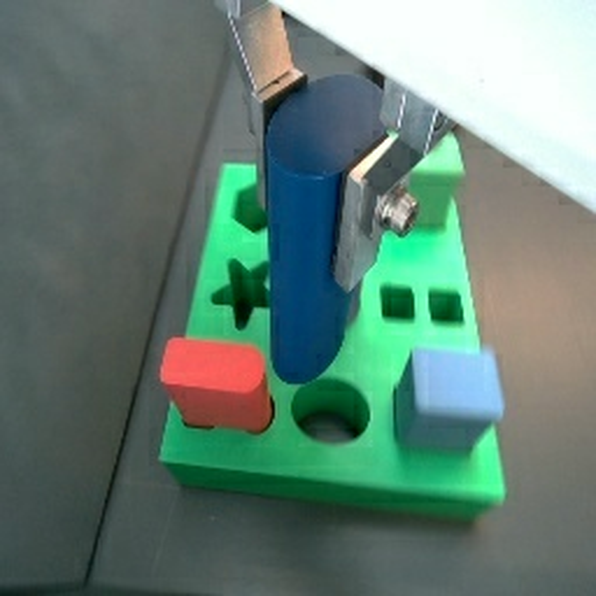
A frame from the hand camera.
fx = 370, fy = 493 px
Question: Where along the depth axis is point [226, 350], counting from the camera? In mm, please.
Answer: about 226 mm

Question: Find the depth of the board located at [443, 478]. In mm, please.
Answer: about 238 mm

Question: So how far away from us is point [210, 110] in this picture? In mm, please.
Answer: about 494 mm

